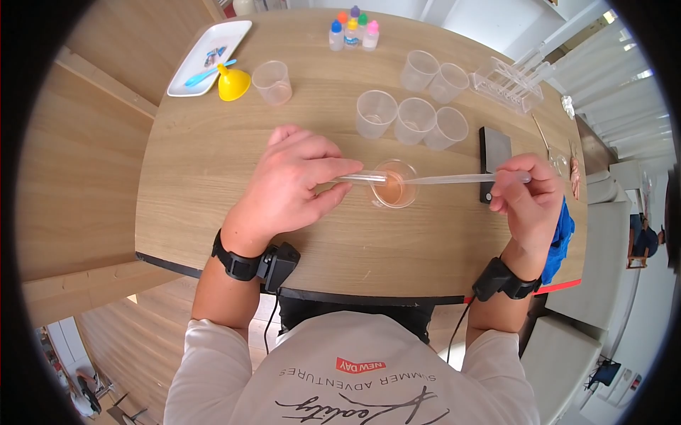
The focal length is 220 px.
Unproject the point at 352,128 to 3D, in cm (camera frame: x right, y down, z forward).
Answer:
(0.4, -13.7, 31.2)

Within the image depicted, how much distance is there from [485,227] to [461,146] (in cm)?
14.3

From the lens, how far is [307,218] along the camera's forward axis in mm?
213

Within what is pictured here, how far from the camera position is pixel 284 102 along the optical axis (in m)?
0.307

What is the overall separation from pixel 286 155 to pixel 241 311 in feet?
0.700

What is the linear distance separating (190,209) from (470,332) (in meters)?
0.524

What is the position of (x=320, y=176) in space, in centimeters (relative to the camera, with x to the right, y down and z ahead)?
(-2.7, -3.8, 19.3)

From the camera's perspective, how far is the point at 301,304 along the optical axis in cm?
45.7

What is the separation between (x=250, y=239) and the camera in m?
0.205

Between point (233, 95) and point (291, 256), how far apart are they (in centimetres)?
30.0

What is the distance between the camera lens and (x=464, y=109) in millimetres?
330

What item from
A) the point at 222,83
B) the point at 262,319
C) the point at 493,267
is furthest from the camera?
the point at 262,319

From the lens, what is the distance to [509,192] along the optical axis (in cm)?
15.7

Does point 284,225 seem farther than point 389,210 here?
No

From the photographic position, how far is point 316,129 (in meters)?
0.310

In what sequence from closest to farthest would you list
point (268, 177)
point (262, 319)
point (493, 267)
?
point (268, 177)
point (493, 267)
point (262, 319)

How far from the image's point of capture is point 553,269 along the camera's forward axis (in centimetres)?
29.4

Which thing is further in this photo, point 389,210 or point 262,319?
point 262,319

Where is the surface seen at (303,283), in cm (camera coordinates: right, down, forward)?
(-6.8, 9.6, 30.5)

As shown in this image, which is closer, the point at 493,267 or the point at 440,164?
the point at 493,267

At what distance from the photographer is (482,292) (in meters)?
0.223

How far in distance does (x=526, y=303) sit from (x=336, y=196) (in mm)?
313

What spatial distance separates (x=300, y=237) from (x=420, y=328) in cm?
35.6
